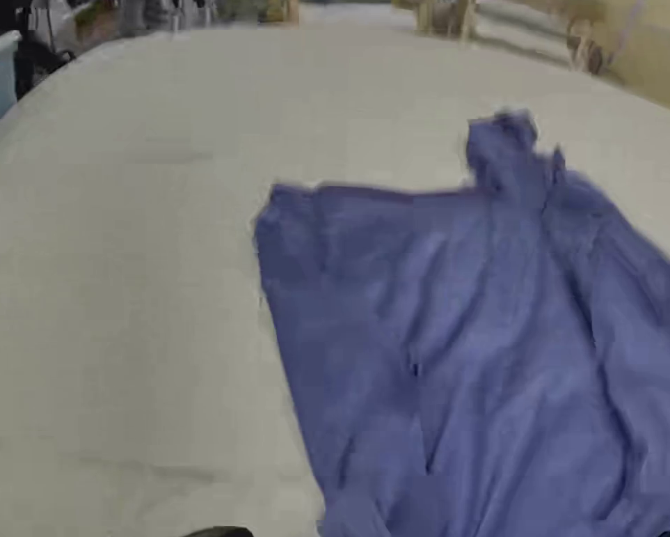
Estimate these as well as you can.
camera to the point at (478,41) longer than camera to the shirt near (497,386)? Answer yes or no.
yes
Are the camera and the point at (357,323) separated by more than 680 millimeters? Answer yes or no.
no
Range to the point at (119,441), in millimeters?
about 232 millimeters
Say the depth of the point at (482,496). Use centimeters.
about 19.6 centimeters
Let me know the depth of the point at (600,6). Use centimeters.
about 104.9 centimeters
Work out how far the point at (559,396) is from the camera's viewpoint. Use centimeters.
about 24.2 centimeters
